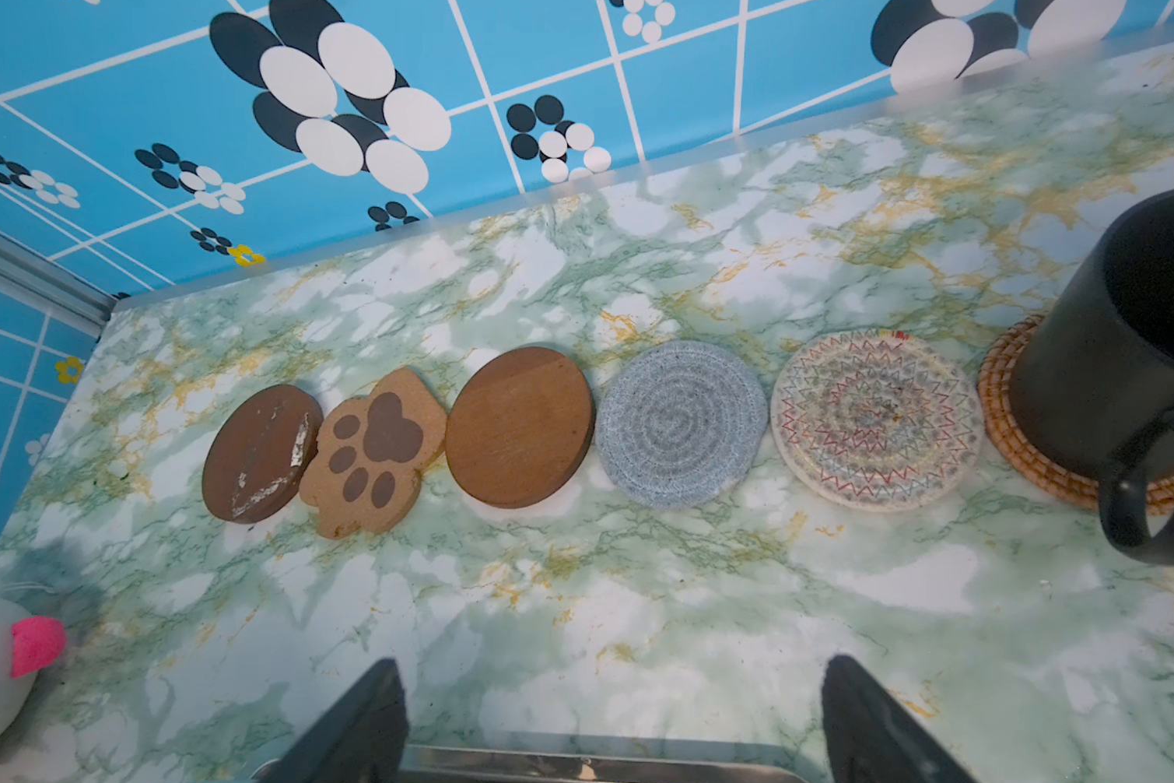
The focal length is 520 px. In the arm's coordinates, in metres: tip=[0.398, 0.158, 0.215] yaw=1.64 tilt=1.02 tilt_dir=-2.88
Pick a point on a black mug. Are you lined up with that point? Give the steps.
Black mug: pixel (1106, 388)
Going straight down, the gripper lands at: (716, 708)
Gap right in the picture ≈ 0.172 m
Gap up in the picture ≈ 0.104 m
Picture right, in the arm's axes = (cos(yaw), sin(yaw)) = (cos(1.64), sin(1.64)) = (-0.069, 0.998)
Picture up, in the arm's axes = (-sin(yaw), cos(yaw)) = (-0.998, -0.069)
Move = gap right × picture right + gap up × picture up = 0.172 × (-0.069, 0.998) + 0.104 × (-0.998, -0.069) = (-0.116, 0.164) m
Goal = tip + move = (0.398, 0.158) + (-0.116, 0.164) = (0.282, 0.322) m
Distance to move = √((-0.116)² + 0.164²) = 0.201 m
Lined up (within 0.02 m)? 0.201 ≥ 0.02, so no
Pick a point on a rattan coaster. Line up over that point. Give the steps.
Rattan coaster: pixel (1044, 472)
Going straight down, the gripper lands at: (716, 708)
Gap right in the picture ≈ 0.171 m
Gap up in the picture ≈ 0.096 m
Picture right, in the arm's axes = (cos(yaw), sin(yaw)) = (cos(1.64), sin(1.64)) = (-0.069, 0.998)
Picture up, in the arm's axes = (-sin(yaw), cos(yaw)) = (-0.998, -0.069)
Move = gap right × picture right + gap up × picture up = 0.171 × (-0.069, 0.998) + 0.096 × (-0.998, -0.069) = (-0.108, 0.164) m
Goal = tip + move = (0.398, 0.158) + (-0.108, 0.164) = (0.290, 0.322) m
Distance to move = √((-0.108)² + 0.164²) = 0.196 m
Lined up to begin with (within 0.02 m)? 0.196 ≥ 0.02, so no
